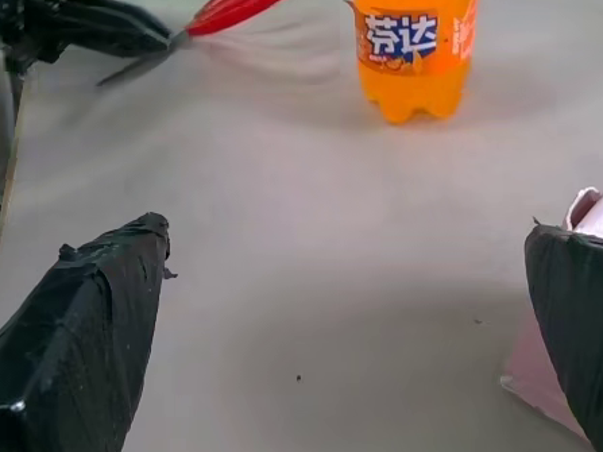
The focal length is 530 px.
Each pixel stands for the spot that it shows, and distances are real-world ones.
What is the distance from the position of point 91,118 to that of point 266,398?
0.756 ft

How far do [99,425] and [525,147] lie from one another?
0.245 meters

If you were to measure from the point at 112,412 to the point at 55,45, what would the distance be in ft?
1.160

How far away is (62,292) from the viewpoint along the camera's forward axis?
0.225ft

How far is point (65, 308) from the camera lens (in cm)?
6.6

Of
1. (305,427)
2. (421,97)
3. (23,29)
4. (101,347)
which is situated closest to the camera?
(101,347)

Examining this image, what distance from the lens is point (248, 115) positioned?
1.029ft

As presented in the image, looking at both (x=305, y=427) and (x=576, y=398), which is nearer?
(x=576, y=398)

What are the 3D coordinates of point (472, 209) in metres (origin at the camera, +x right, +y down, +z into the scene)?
(0.076, -0.007, 0.239)

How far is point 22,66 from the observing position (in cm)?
37.8

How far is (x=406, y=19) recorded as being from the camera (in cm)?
23.6

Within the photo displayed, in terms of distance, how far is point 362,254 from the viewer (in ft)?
0.749

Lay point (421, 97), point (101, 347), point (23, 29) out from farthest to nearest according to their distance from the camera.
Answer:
point (23, 29) → point (421, 97) → point (101, 347)

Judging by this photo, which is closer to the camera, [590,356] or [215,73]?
[590,356]

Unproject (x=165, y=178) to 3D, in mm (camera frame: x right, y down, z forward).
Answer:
(-73, -25, 282)

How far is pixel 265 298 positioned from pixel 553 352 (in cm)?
13.7

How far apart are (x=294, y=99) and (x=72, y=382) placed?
10.82 inches

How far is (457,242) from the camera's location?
227 mm

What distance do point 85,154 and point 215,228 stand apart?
0.112 metres

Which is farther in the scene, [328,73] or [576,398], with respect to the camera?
[328,73]

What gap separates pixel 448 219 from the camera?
237 millimetres

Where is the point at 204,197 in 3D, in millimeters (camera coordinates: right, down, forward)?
(-49, -14, 266)

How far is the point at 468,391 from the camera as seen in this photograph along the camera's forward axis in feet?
0.595
